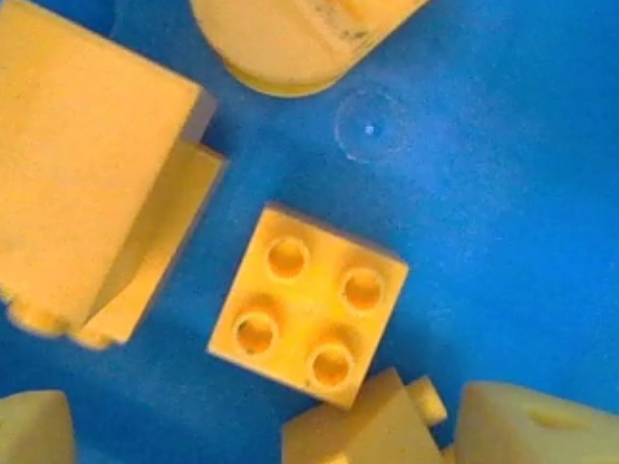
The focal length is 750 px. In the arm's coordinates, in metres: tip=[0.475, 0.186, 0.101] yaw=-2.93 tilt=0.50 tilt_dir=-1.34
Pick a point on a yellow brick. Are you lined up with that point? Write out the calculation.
Yellow brick: pixel (313, 298)
Where the gripper would land: (268, 338)
Error right in the picture ≈ 0.009 m
Error up in the picture ≈ 0.007 m
Picture right, in the arm's axes = (cos(yaw), sin(yaw)) = (cos(-2.93), sin(-2.93)) = (-0.978, -0.210)
Picture up, in the arm's axes = (-sin(yaw), cos(yaw)) = (0.210, -0.978)
Move = error right · picture right + error up · picture up = 0.009 · (-0.978, -0.210) + 0.007 · (0.210, -0.978) = (-0.007, -0.009) m
Target = tip + move = (0.475, 0.186) + (-0.007, -0.009) = (0.468, 0.177) m
Distance to move = √((-0.007)² + (-0.009)²) = 0.011 m
Lined up (within 0.02 m)? 0.011 < 0.02, so yes
